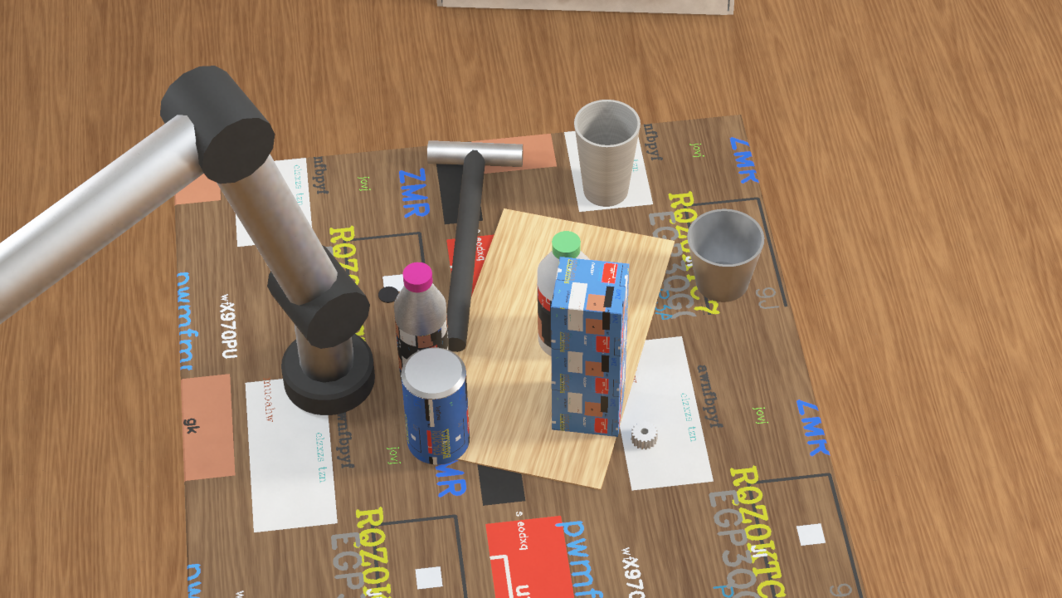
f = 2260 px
Tell me the distance from the viewpoint to the can @ x=436, y=405. Report lengths in metres.
I'd estimate 2.28 metres.
Out of pixel x=46, y=200 and pixel x=458, y=210, which one is the farther away?
I'd go with pixel x=46, y=200.
camera to the coin @ x=388, y=294 distance pls
Report lengths in metres.
About 2.51 metres from the camera.
How far is the cup @ x=606, y=149 from where the picture was taken in metres?
Depth: 2.51 metres.
